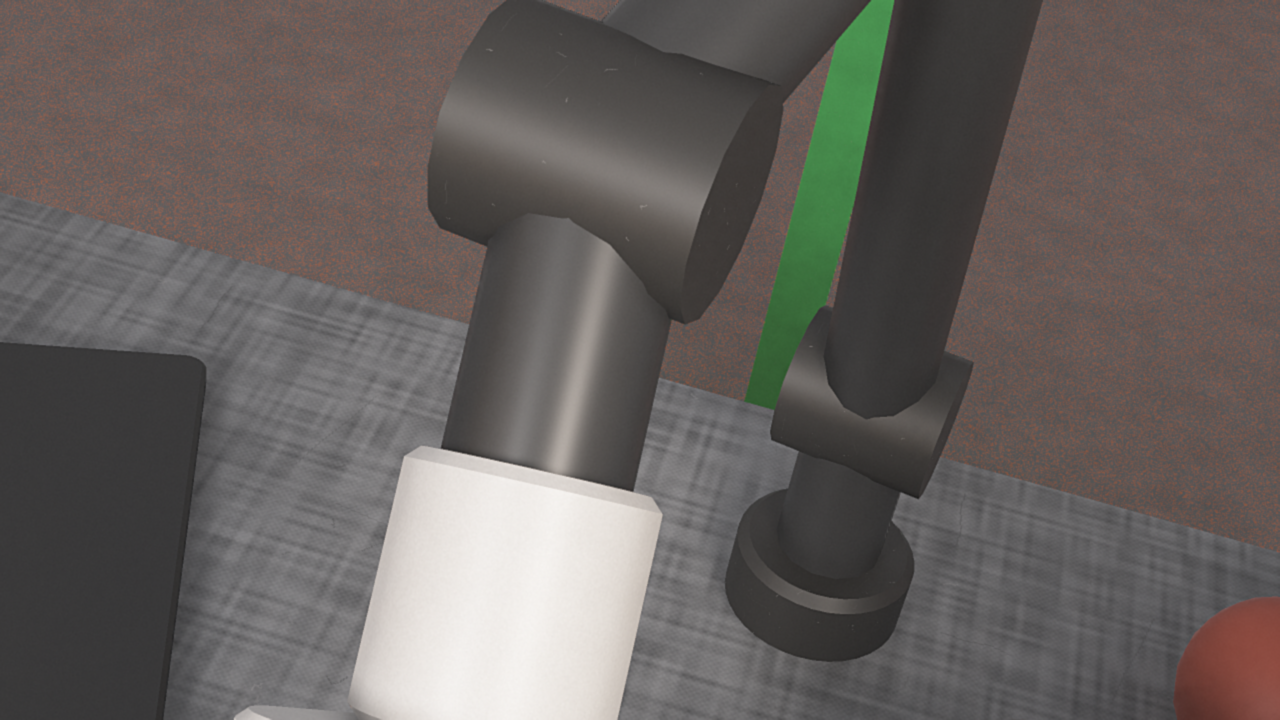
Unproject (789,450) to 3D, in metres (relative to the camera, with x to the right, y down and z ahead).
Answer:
(0.067, 0.041, 0.874)

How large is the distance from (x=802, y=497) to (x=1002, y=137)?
0.20 metres

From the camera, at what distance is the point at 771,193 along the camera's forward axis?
2.78 meters

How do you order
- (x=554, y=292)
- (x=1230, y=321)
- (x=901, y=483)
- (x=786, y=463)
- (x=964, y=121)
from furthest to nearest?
1. (x=1230, y=321)
2. (x=786, y=463)
3. (x=901, y=483)
4. (x=964, y=121)
5. (x=554, y=292)

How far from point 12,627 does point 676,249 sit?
0.40 metres

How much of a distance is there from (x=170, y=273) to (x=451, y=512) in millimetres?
541

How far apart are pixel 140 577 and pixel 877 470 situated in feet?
0.91

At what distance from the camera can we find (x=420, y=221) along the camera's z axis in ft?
8.47

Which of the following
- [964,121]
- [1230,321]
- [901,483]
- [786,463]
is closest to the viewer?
[964,121]

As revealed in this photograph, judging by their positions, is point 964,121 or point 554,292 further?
point 964,121

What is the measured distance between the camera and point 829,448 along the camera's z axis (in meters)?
0.72

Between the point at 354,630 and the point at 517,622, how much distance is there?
370 mm

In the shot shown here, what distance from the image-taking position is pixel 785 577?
2.484ft

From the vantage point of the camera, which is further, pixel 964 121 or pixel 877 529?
pixel 877 529

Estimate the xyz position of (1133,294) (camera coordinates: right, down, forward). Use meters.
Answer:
(0.691, -0.092, 2.730)

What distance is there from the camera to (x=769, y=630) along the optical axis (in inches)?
30.19

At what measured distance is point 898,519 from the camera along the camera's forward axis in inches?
33.42

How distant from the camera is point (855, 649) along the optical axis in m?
0.77

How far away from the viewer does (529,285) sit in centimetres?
40.4

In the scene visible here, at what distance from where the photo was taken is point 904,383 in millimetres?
689

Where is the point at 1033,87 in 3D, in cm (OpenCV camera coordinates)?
(63.8, -44.2, 316.3)

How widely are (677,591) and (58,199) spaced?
6.174 ft

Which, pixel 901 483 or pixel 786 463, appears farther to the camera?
pixel 786 463
